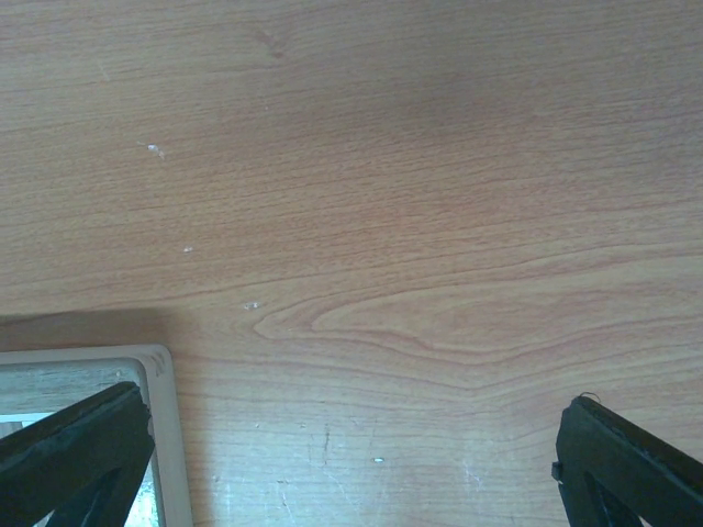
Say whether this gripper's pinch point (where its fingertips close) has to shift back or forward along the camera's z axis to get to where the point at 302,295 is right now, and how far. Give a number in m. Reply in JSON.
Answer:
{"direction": "forward", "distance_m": 0.094}

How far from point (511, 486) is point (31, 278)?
24.0 centimetres

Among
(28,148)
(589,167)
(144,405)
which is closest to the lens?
(144,405)

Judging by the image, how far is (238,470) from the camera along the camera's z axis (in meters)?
0.199

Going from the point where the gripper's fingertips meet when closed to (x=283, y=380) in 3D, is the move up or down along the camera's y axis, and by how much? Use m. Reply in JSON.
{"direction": "down", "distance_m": 0.019}

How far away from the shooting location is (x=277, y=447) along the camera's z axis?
0.196 m

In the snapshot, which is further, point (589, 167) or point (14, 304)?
point (14, 304)

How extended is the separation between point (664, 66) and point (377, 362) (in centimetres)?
16.7

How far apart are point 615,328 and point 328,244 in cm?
12.6

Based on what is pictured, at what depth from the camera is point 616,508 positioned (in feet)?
0.257

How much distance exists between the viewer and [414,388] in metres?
0.188

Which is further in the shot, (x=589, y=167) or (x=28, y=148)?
(x=28, y=148)

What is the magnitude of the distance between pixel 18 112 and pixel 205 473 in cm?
18.8

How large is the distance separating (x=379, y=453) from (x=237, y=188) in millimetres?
134

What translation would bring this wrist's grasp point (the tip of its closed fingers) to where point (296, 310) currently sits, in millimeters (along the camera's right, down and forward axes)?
(-26, -13, 95)

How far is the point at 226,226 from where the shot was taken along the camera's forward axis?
0.623 ft

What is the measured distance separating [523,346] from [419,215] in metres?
0.071

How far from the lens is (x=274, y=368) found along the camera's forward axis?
19.3 centimetres

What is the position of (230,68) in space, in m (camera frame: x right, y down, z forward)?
(-0.053, -0.084, 0.184)

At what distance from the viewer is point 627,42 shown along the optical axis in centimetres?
16.9

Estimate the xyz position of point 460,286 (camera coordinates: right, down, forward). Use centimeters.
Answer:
(4.6, 1.0, 18.3)

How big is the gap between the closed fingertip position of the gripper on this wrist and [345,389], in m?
0.098

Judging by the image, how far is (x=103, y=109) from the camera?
0.626 feet

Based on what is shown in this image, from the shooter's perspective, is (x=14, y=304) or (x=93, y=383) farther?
(x=14, y=304)

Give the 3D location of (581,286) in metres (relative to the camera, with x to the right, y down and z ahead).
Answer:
(0.096, 0.010, 0.178)

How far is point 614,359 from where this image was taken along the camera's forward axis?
179mm

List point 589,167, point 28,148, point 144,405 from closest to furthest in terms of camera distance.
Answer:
point 144,405, point 589,167, point 28,148
